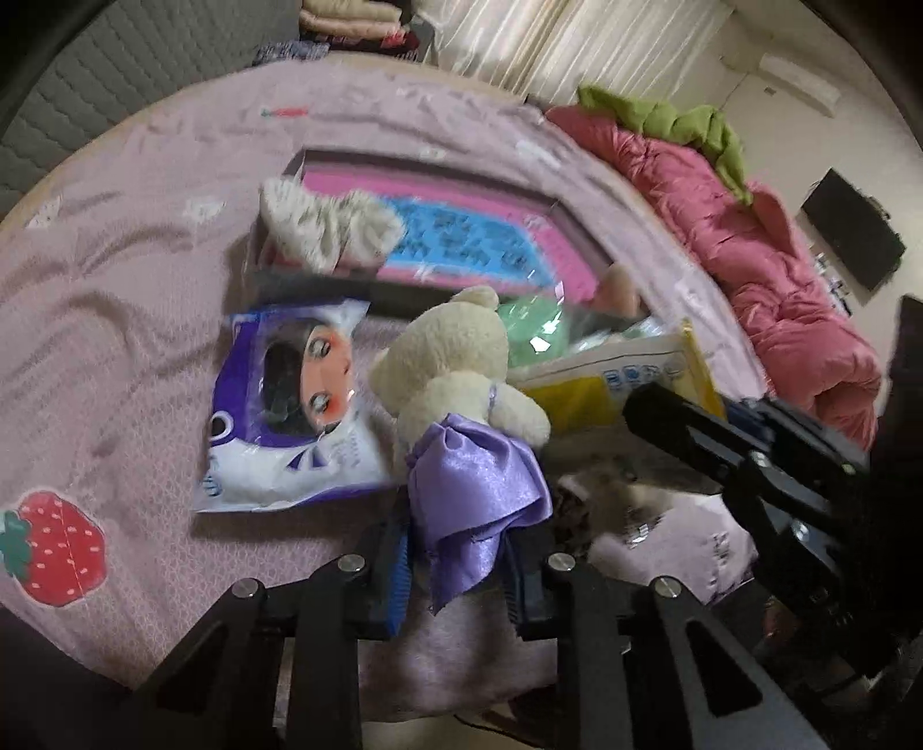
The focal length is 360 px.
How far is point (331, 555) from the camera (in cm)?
13.0
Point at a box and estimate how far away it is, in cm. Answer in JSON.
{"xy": [571, 231], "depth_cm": 35.4}
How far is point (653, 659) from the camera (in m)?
0.048
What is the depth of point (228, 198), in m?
0.217
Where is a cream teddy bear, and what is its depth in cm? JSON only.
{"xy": [456, 370], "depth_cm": 11.8}
